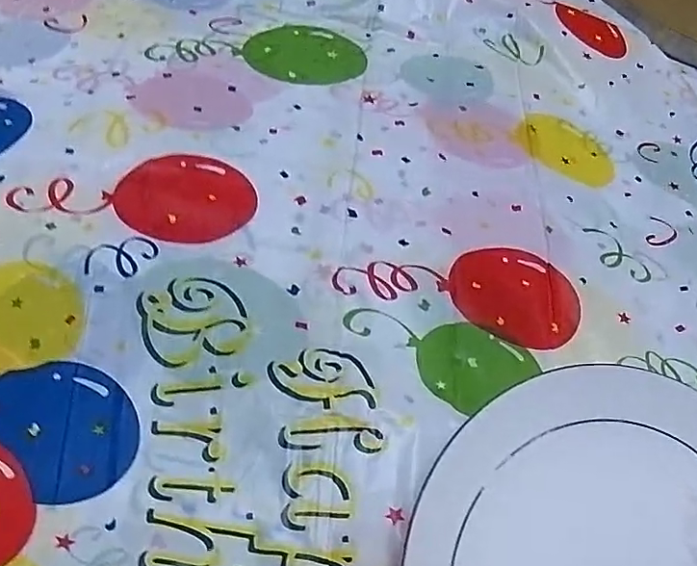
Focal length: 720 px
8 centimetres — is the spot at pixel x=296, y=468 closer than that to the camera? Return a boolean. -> False
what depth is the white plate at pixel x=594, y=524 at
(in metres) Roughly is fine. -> 0.19 metres.
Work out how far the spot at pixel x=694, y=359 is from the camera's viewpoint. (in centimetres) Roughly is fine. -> Somewhere near 24 centimetres.
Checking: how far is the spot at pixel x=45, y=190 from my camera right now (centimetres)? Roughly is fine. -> 22 centimetres from the camera.
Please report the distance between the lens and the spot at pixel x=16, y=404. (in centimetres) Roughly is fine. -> Somewhere near 18 centimetres.
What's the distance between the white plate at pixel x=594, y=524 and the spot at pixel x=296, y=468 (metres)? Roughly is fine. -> It comes to 0.09 metres.
